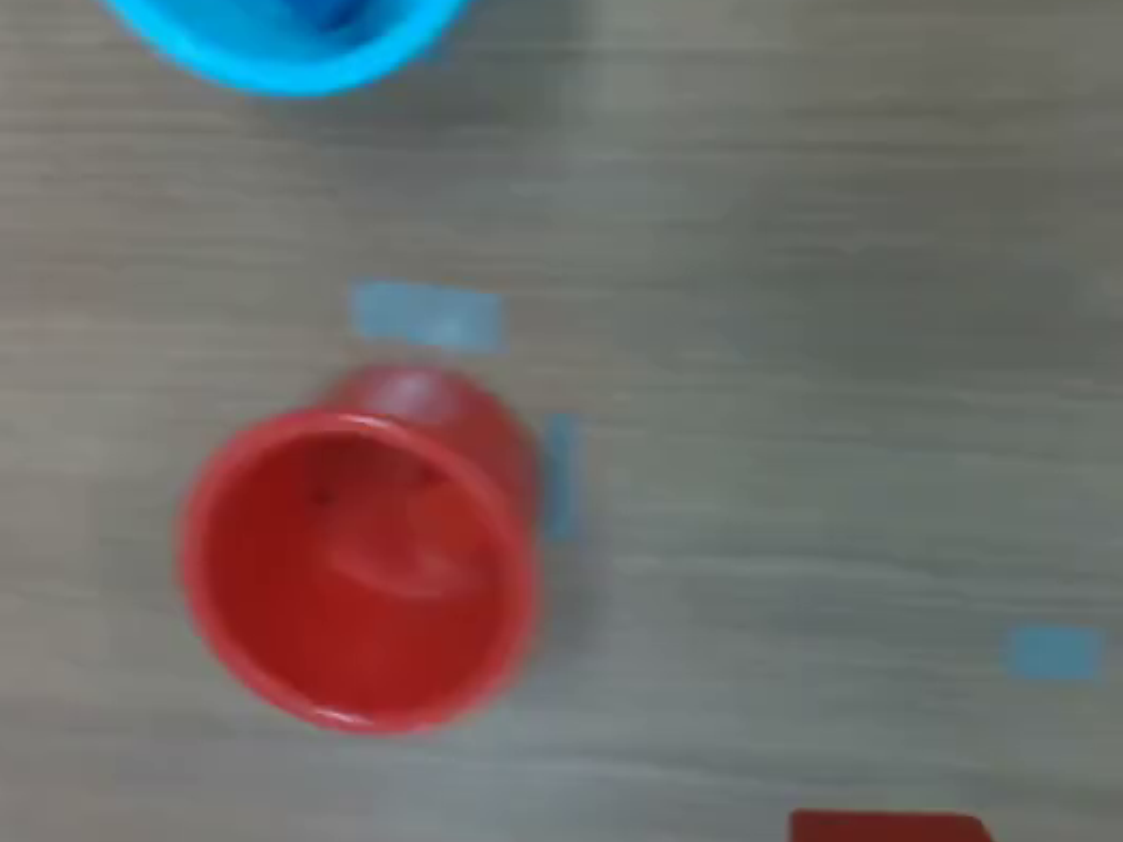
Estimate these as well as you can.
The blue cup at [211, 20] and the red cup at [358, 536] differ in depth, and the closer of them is the blue cup.
